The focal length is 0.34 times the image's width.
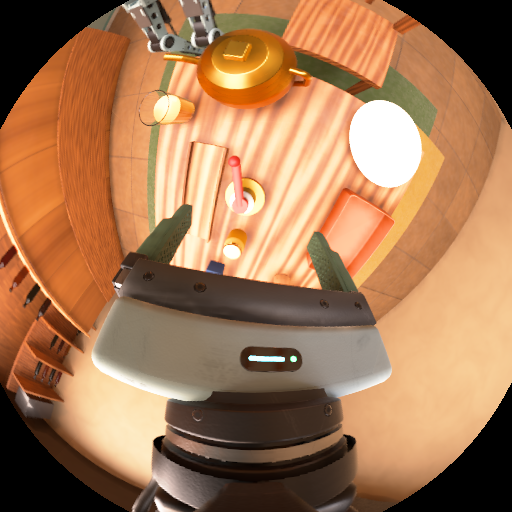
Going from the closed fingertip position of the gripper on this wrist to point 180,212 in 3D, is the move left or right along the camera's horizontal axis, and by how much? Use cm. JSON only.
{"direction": "left", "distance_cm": 5.6}

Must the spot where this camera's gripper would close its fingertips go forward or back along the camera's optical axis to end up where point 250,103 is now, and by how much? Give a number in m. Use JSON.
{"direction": "forward", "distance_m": 0.045}

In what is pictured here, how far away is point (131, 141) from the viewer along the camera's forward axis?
2.927 ft

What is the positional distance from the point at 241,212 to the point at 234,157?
0.115 m

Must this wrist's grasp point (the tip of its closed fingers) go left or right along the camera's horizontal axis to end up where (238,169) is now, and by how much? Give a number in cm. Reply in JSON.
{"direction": "left", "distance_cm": 3.0}

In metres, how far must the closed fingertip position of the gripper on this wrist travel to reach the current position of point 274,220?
0.285

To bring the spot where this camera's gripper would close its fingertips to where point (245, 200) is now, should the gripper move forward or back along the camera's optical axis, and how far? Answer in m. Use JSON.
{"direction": "forward", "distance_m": 0.179}

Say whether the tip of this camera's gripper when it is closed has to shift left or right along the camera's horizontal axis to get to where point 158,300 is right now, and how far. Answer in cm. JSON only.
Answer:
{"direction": "left", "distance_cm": 3.0}

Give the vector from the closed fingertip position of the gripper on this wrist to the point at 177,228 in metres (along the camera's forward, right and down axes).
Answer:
(-0.042, -0.052, 0.007)

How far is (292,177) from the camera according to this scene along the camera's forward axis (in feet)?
1.148

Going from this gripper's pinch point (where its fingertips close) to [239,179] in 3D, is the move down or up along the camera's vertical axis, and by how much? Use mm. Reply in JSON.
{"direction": "up", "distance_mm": 117}

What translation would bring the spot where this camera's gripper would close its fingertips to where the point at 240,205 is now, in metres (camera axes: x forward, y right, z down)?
(0.181, -0.029, -0.074)

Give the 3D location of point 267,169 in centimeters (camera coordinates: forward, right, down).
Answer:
(34.6, 2.5, -19.1)

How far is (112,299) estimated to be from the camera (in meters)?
2.225

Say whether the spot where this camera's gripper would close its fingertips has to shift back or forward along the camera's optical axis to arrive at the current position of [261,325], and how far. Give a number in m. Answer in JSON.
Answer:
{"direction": "back", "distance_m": 0.097}

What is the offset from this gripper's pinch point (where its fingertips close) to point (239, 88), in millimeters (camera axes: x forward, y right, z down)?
(11, -21, -213)

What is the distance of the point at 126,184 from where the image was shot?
113.6cm

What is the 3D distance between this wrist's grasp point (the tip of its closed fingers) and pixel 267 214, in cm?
27.8

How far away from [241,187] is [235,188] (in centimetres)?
1.2
